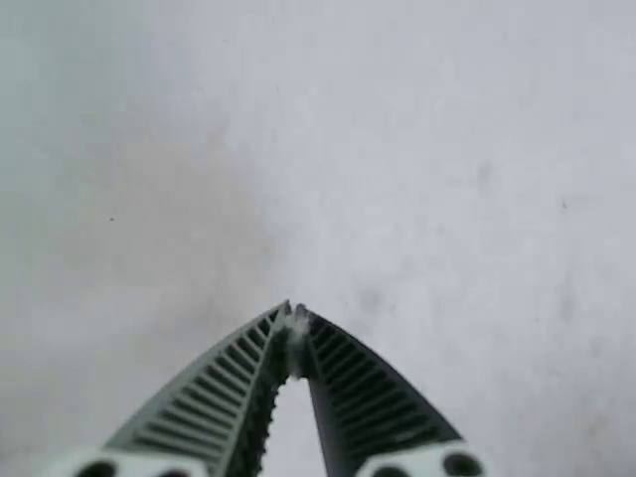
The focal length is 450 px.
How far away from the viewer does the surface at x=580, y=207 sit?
about 15 cm

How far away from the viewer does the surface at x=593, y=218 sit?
about 15 cm

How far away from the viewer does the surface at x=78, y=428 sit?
about 14 cm

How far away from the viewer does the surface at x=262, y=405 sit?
about 10 cm

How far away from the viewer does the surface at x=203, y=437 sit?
about 8 cm

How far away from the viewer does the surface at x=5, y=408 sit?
about 14 cm

